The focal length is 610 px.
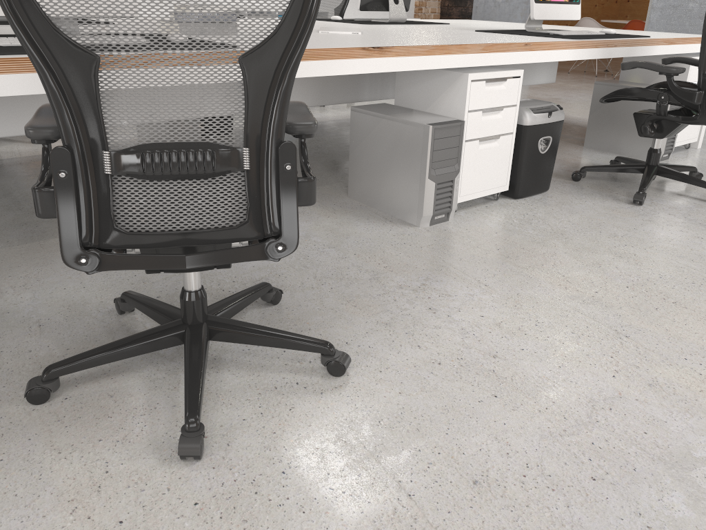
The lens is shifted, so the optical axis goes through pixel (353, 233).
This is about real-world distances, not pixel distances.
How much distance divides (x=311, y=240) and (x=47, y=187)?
55.3 inches

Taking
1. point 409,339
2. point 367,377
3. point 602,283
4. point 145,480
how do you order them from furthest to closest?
point 602,283
point 409,339
point 367,377
point 145,480

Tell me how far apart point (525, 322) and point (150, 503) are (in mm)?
1214

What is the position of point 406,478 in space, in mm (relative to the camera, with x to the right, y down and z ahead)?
(112, 514, 1285)

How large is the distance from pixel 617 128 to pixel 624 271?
2.13m

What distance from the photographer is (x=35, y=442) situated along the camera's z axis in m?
1.35

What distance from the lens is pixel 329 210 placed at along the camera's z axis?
113 inches

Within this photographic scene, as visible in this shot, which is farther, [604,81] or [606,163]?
[604,81]

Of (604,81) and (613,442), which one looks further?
(604,81)

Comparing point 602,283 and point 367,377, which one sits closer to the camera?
point 367,377

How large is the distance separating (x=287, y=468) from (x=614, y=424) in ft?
2.59

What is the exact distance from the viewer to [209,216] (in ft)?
4.15

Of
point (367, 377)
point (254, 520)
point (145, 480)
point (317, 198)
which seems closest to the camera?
point (254, 520)

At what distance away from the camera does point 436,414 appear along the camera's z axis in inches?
58.5

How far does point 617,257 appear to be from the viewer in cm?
245

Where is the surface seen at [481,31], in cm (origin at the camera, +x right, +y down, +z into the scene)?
(75, -118, 357)

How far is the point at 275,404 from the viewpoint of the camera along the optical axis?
1.50 meters

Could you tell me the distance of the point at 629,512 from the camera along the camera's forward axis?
1219mm

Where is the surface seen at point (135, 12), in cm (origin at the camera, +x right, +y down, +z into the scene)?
(-40, -40, 111)

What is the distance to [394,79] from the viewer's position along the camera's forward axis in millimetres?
3542

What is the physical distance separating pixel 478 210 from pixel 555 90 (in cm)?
472

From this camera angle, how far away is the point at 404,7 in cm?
438

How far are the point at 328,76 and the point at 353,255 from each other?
1.27m
